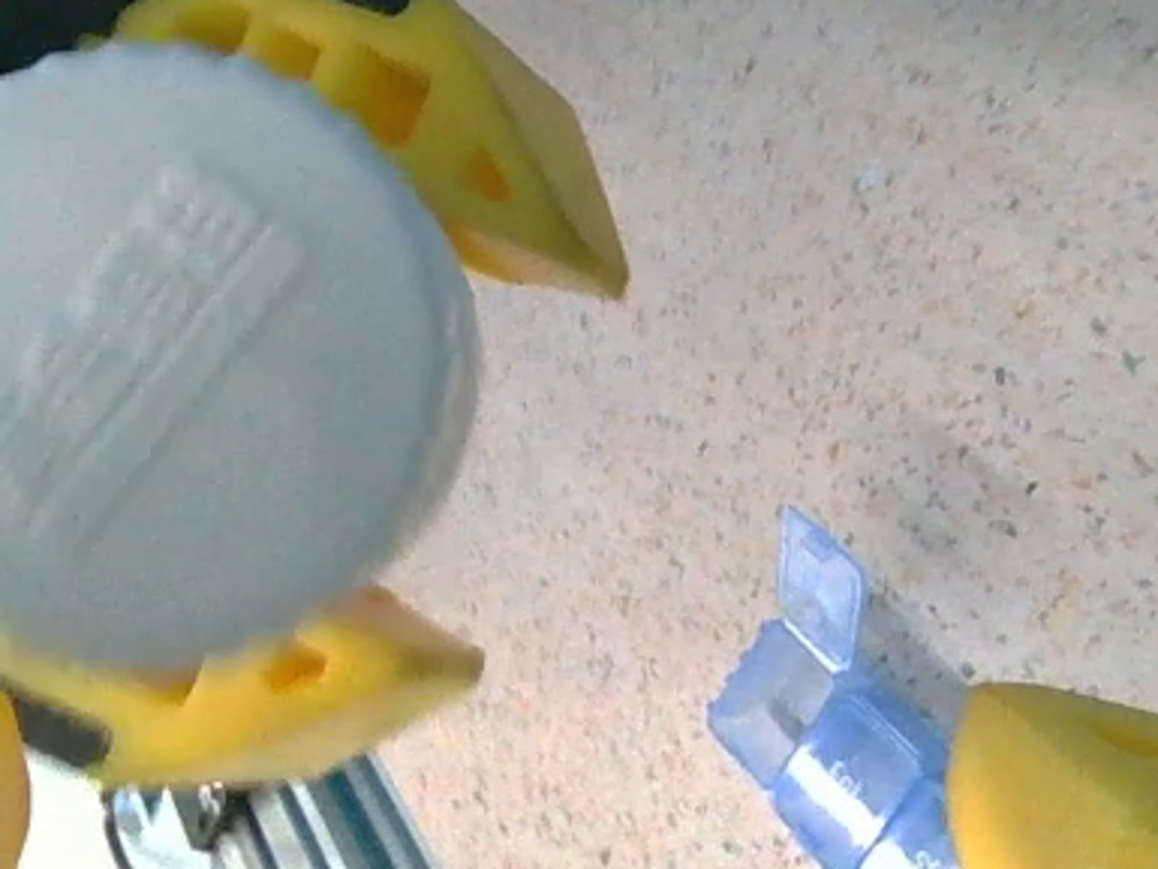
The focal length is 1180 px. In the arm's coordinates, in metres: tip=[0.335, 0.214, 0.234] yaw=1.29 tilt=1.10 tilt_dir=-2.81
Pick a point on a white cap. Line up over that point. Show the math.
White cap: pixel (145, 341)
Going straight down, the gripper lands at: (485, 747)
Offset right in the image ≈ 0.010 m, after correcting for the viewing angle (in raw pixels, the point is left of the landing spot)
Offset up in the image ≈ 0.025 m
Image right, in the arm's axes = (cos(yaw), sin(yaw)) = (cos(1.29), sin(1.29)) = (0.277, 0.961)
Image up, in the arm's axes = (-sin(yaw), cos(yaw)) = (-0.961, 0.277)
Move = offset right · image right + offset up · image up = 0.010 · (0.277, 0.961) + 0.025 · (-0.961, 0.277) = (-0.021, 0.017) m
Target = tip + move = (0.335, 0.214) + (-0.021, 0.017) = (0.314, 0.231) m
Length of the move = √((-0.021)² + 0.017²) = 0.027 m
Lined up to begin with (within 0.02 m)? 0.027 ≥ 0.02, so no
